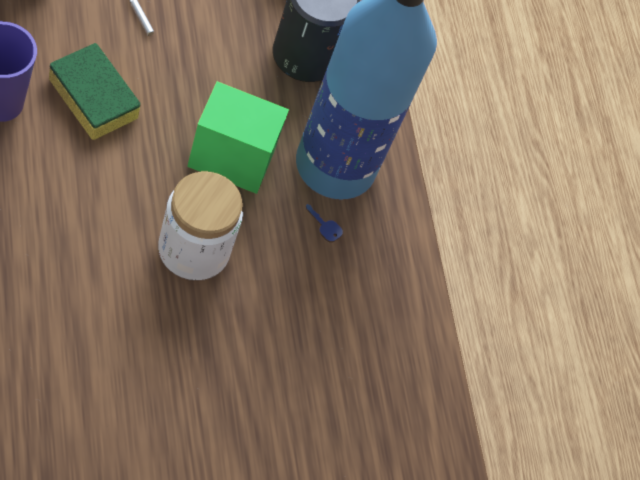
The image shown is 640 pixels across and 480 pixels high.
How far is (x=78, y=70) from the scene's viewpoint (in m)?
1.497

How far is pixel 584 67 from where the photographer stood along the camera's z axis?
2637mm

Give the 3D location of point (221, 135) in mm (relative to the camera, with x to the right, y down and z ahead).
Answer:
(-97, -103, 1436)

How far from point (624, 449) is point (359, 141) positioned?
106.5cm

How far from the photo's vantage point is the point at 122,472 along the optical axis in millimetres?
1339

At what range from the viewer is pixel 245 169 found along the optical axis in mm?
1474

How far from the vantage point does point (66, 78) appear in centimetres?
148.9

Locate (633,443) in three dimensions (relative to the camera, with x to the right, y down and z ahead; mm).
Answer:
(494, 321, 2303)

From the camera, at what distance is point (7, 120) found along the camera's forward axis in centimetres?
148.4

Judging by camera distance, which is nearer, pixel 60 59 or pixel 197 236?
pixel 197 236

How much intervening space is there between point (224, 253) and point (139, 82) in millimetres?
242

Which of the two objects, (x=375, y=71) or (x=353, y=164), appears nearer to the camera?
(x=375, y=71)

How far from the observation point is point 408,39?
1305 millimetres

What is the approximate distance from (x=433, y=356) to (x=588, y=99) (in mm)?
1257

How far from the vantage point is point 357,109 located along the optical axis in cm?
137.9

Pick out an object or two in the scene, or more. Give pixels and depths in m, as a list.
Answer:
- sponge [94, 91]: 1.489 m
- can [309, 36]: 1.509 m

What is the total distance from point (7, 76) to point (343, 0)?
1.157 ft

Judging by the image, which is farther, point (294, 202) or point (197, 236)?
point (294, 202)
